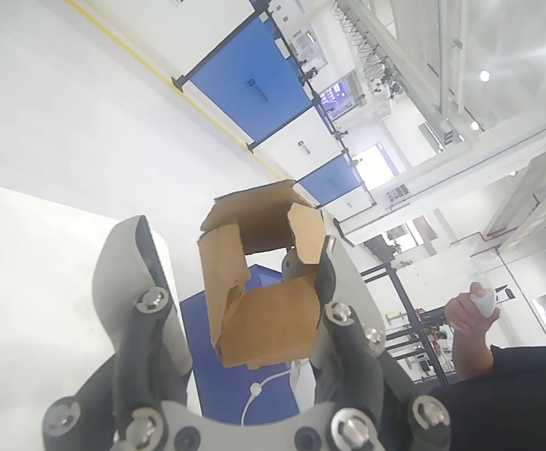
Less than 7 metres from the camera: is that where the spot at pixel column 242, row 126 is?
yes
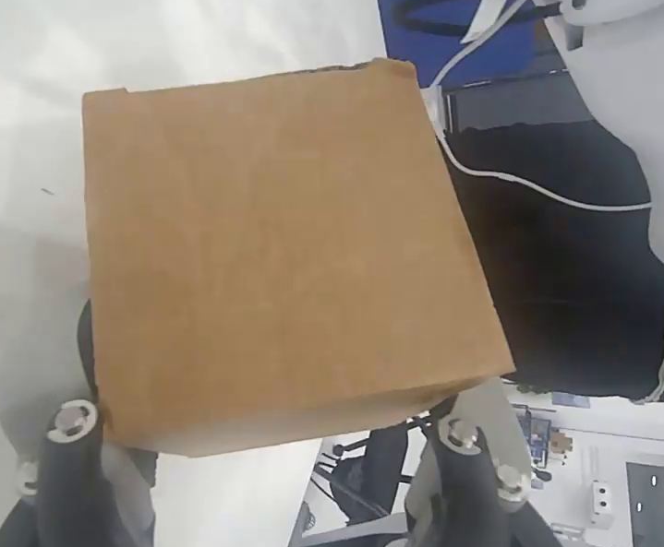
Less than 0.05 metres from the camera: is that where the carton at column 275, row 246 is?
no
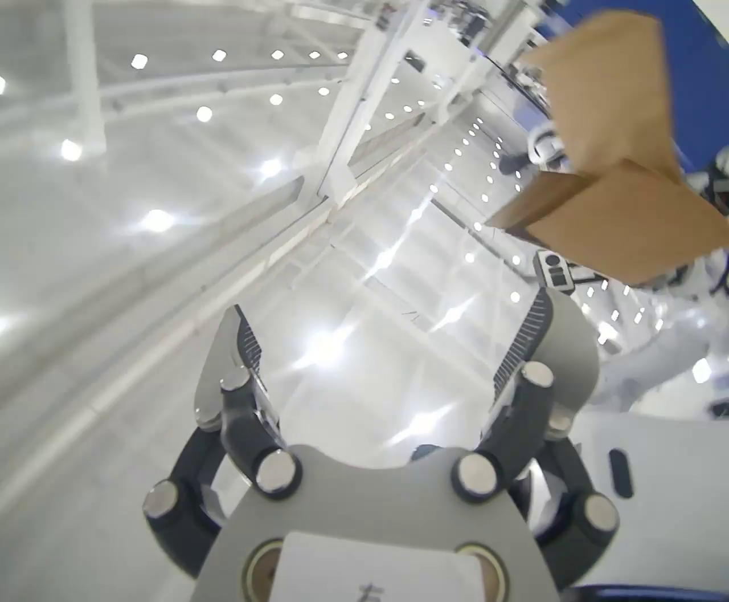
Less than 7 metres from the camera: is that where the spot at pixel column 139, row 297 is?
yes
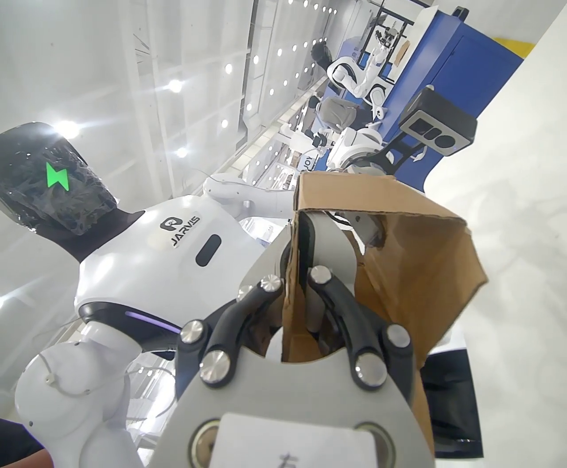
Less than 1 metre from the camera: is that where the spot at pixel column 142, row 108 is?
no
